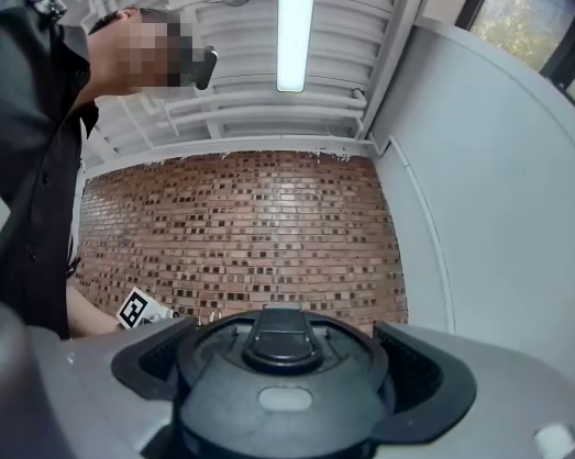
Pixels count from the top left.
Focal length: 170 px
far object the spot at pixel (185, 280) vs the spot at pixel (325, 123): The spot at pixel (325, 123)
estimated depth of the spot at pixel (388, 318): 0.993 m
camera depth of the spot at pixel (384, 257): 1.177 m
